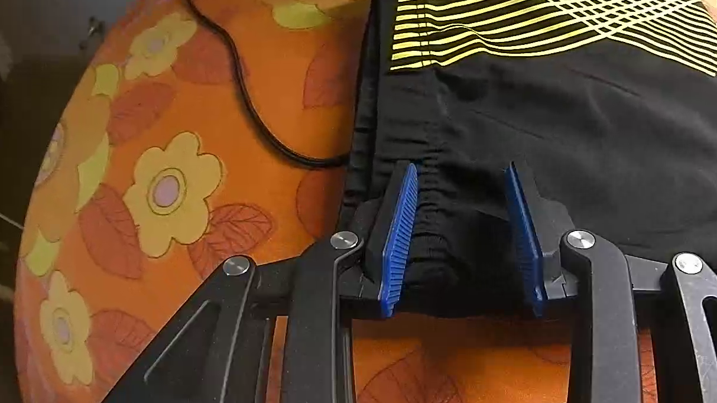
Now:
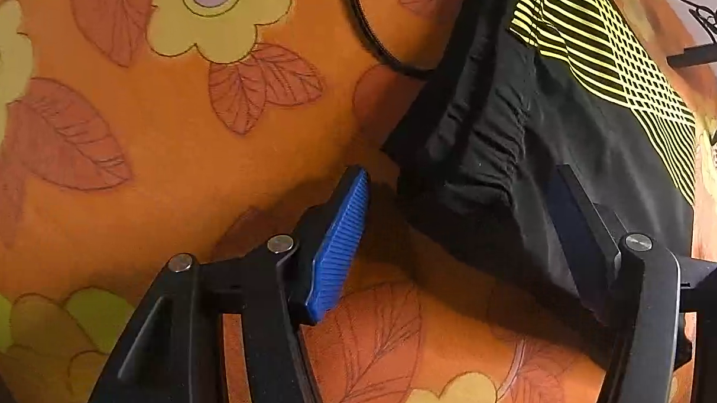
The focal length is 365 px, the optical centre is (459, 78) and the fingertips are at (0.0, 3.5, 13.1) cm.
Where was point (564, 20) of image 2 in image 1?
[465, 11]
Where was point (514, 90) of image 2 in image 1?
[409, 139]
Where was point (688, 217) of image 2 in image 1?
out of view
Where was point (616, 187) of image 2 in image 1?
[628, 131]
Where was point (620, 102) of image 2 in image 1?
[587, 40]
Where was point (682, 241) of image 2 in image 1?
out of view
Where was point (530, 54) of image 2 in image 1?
[428, 76]
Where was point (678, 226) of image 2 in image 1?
out of view
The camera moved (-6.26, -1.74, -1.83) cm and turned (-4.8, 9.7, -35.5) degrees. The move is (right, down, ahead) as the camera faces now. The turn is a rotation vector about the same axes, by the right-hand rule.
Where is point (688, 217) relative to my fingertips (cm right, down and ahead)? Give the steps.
Same point in image 1: out of view, so can't triangulate
Depth ~ 23.1 cm
Right of the camera ~ 18.1 cm
Down from the camera ~ 10.9 cm
From the fingertips = (right, down, depth) - fingertips = (18.1, 10.9, 23.1) - (0.0, 3.5, 13.1) = (18.1, 7.4, 10.0) cm
Between the fingers? no
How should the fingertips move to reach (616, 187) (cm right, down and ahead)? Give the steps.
Same point in image 1: (628, 131)
Lens distortion: too large to triangulate
Depth ~ 19.4 cm
Right of the camera ~ 9.2 cm
Down from the camera ~ 6.4 cm
From the fingertips = (right, down, depth) - fingertips = (9.2, 6.4, 19.4) - (0.0, 3.5, 13.1) = (9.2, 2.9, 6.3) cm
Between the fingers? no
